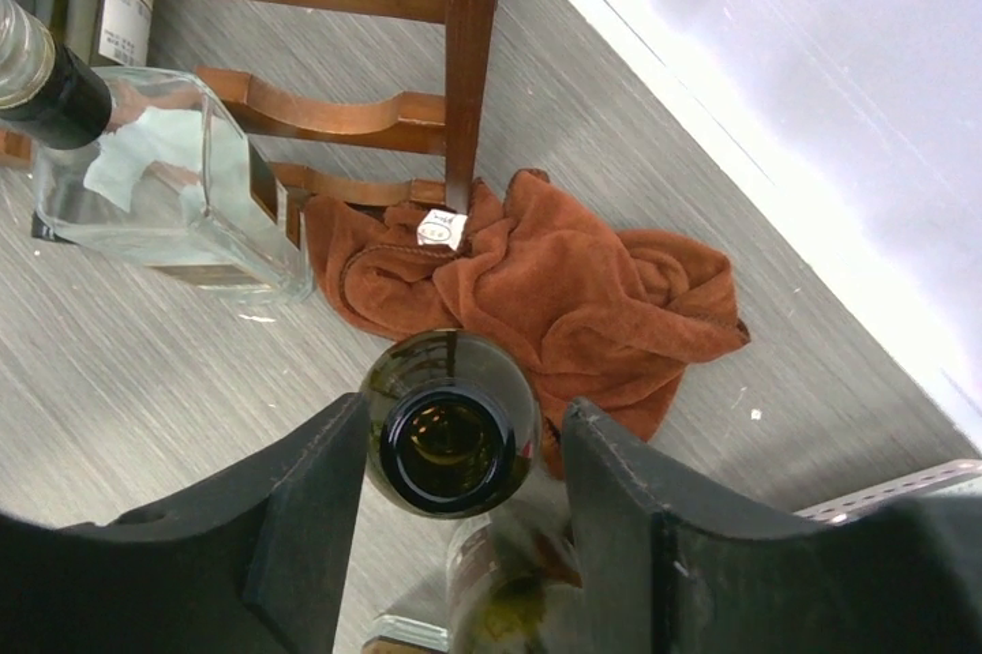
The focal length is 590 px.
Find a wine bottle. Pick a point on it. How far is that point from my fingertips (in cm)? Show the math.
Where the fingertips would meet: at (461, 406), depth ~ 14.9 cm
Wine bottle: at (160, 191), depth ~ 21.6 cm
Ahead = object depth - fingertip depth = 21.6 - 14.9 = 6.7 cm
Right of the fingertips ~ -11.2 cm
Down from the fingertips ~ -7.1 cm
Straight-line distance = sqrt(ahead**2 + right**2 + down**2) = sqrt(6.7**2 + (-11.2)**2 + (-7.1)**2) = 14.9 cm
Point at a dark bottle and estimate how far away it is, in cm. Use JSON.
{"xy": [453, 409], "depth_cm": 12.8}
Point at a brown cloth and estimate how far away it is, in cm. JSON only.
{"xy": [606, 307], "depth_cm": 36.0}
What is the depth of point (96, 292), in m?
0.406
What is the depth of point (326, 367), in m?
0.408
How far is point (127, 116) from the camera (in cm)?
20.0
